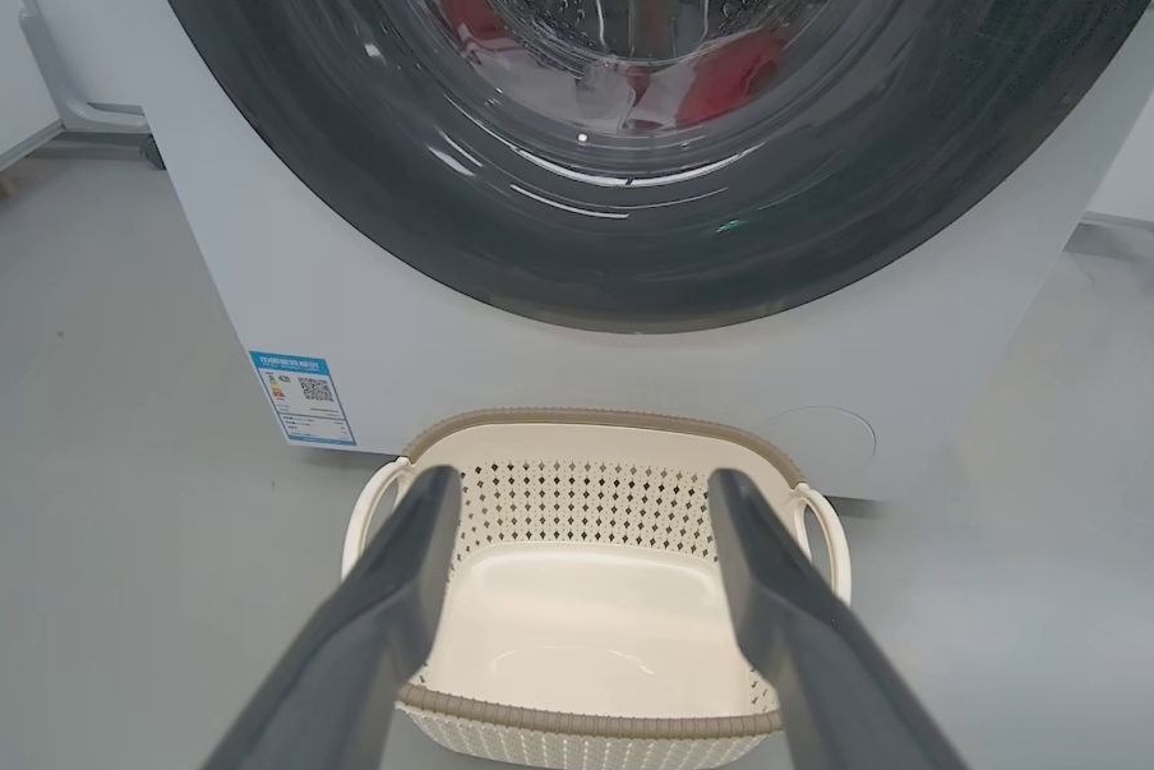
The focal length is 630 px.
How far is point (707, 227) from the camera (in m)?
0.333
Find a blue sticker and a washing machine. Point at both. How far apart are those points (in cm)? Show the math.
Blue sticker: at (304, 396), depth ~ 49.5 cm
Washing machine: at (622, 173), depth ~ 34.6 cm
Gap in the image plane ~ 27.7 cm
Depth gap = 49.5 - 34.6 = 14.9 cm
Straight-line distance = sqrt(gap in the image plane**2 + depth gap**2) = sqrt(27.7**2 + 14.9**2) = 31.5 cm
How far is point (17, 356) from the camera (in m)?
0.625
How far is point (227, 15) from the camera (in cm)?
28.2
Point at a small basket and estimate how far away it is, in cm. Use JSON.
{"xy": [587, 677], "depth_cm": 42.3}
